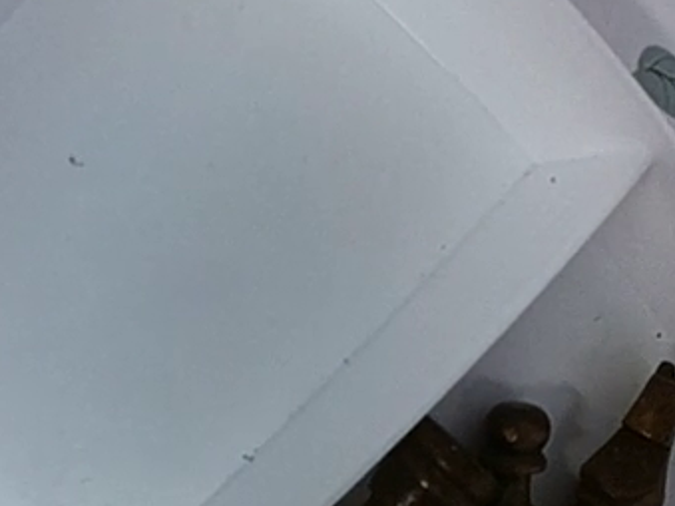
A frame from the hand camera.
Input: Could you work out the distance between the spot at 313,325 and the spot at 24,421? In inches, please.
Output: About 1.9 in.
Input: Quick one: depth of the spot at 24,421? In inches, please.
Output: About 3.8 in.
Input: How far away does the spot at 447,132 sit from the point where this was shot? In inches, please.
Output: About 4.1 in.
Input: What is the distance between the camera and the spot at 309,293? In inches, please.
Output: About 4.0 in.
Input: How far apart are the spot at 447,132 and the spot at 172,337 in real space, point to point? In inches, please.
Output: About 2.1 in.
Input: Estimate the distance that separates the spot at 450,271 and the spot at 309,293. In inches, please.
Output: About 0.9 in.
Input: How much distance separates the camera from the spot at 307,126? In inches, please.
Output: About 4.0 in.
